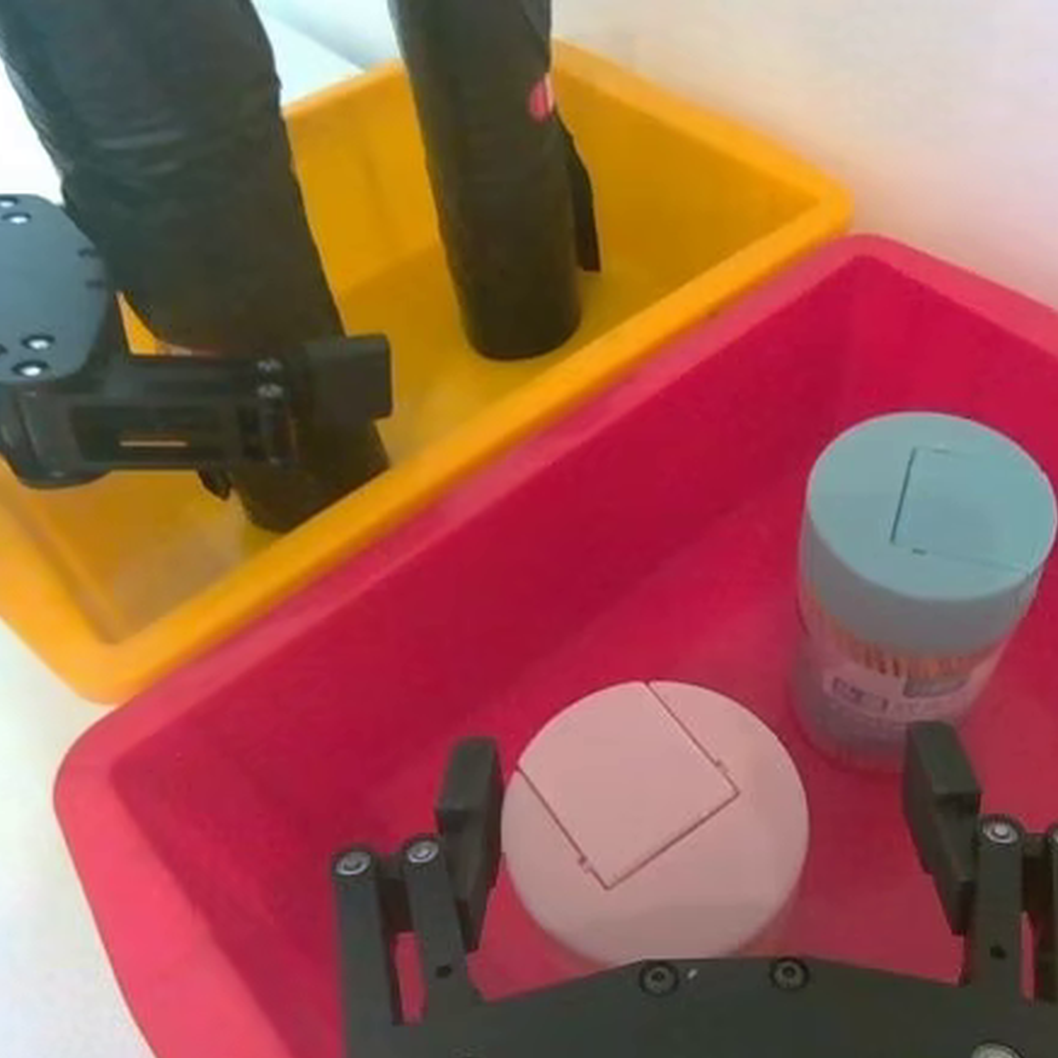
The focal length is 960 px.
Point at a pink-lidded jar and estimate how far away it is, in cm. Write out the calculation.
Location: (652, 824)
Opposite edges: (503, 834), (806, 806)
Size in pixels = sqrt((806 - 503)^2 + (834 - 806)^2) = 304 px
True size ≈ 4.7 cm
Depth = focal length * true size / size in pixels = 960 * 4.7 / 304 = 14.8 cm
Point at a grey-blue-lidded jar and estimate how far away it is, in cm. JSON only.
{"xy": [930, 521], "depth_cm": 18.0}
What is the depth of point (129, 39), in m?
0.170
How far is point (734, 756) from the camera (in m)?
0.153
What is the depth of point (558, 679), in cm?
25.7
